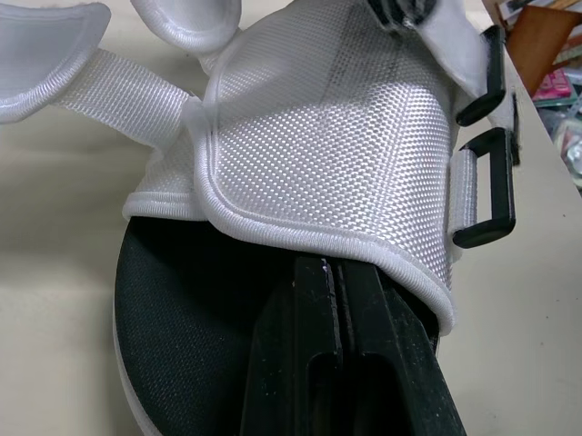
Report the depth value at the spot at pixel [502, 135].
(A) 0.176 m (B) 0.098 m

B

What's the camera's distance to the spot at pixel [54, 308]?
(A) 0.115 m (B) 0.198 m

A

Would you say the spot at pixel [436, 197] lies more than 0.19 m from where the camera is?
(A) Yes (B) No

B

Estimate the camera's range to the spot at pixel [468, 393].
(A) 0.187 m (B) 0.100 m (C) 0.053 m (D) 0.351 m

B

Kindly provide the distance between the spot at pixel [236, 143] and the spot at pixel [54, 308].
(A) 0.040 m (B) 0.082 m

B

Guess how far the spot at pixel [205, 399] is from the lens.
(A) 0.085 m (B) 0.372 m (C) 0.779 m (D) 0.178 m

A

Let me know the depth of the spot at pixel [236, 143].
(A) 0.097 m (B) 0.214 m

A

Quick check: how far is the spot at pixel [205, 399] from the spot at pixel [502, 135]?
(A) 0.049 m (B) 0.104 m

B

